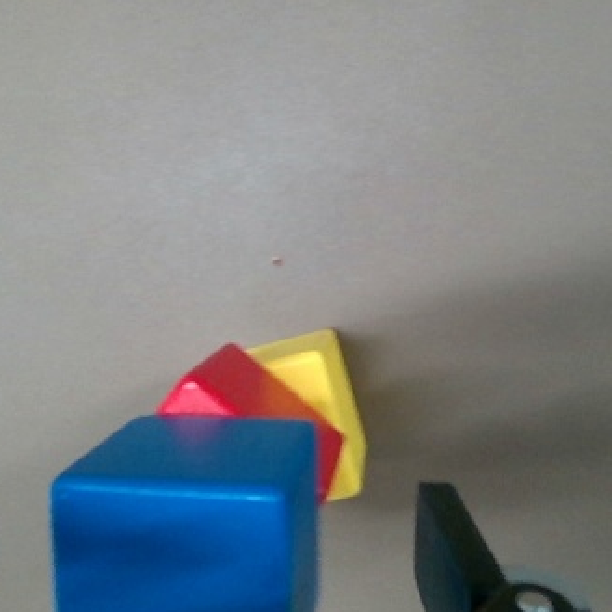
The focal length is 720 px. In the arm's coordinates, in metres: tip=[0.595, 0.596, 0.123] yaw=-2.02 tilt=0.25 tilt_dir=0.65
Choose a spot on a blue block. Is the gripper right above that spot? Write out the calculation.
Blue block: at (186, 516)
Spot straight below the gripper: (212, 501)
Error right in the image: about 0.002 m
Error up in the image: about 0.005 m, ignoring height (the point only appears below the landing spot because of the viewpoint)
Image right, in the arm's axes = (cos(yaw), sin(yaw)) = (cos(-2.02), sin(-2.02)) = (-0.434, -0.901)
Image up, in the arm's axes = (-sin(yaw), cos(yaw)) = (0.901, -0.434)
Move = error right * image right + error up * image up = 0.002 * (-0.434, -0.901) + 0.005 * (0.901, -0.434) = (0.004, -0.004) m
Target = tip + move = (0.595, 0.596) + (0.004, -0.004) = (0.599, 0.592) m
Distance to move = sqrt(0.004^2 + (-0.004)^2) = 0.006 m
Lined up (within 0.02 m)? 0.006 < 0.02, so yes
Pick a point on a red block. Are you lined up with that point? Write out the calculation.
Red block: at (227, 384)
Spot straight below the gripper: (212, 501)
Error right in the image: about -0.007 m, ignoring height (the point only appears right of the landing spot because of the viewpoint)
Error up in the image: about 0.018 m
Image right, in the arm's axes = (cos(yaw), sin(yaw)) = (cos(-2.02), sin(-2.02)) = (-0.434, -0.901)
Image up, in the arm's axes = (-sin(yaw), cos(yaw)) = (0.901, -0.434)
Move = error right * image right + error up * image up = -0.007 * (-0.434, -0.901) + 0.018 * (0.901, -0.434) = (0.019, -0.002) m
Target = tip + move = (0.595, 0.596) + (0.019, -0.002) = (0.614, 0.594) m
Distance to move = sqrt(0.019^2 + (-0.002)^2) = 0.019 m
Lined up (within 0.02 m)? 0.019 < 0.02, so yes
